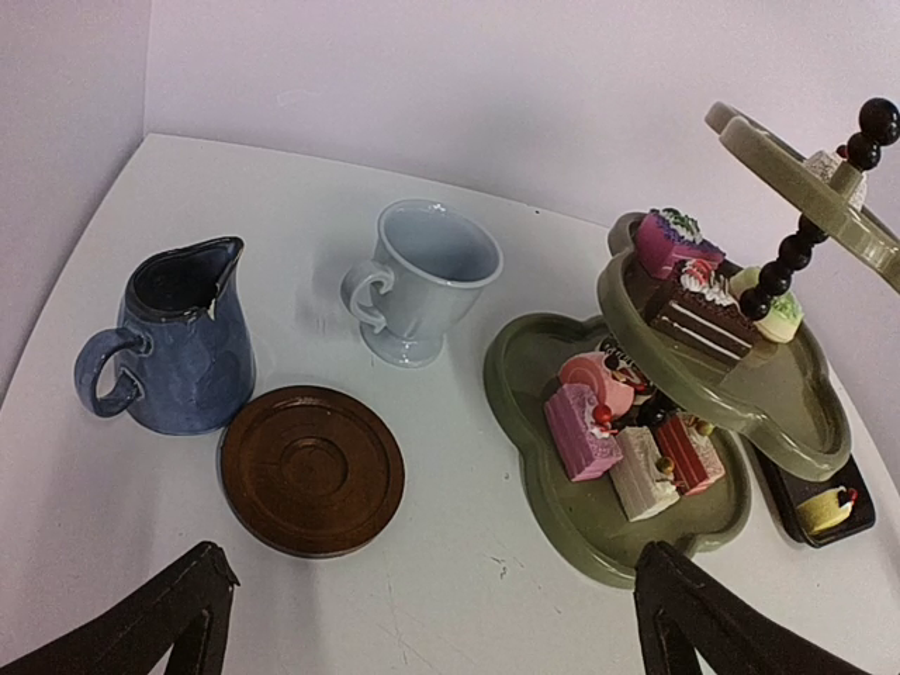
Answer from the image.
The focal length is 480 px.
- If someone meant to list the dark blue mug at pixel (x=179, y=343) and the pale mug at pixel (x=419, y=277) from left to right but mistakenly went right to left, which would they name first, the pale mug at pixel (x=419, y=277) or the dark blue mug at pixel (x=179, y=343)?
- the pale mug
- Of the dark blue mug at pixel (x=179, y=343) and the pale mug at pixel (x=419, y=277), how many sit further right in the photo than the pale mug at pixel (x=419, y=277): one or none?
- none
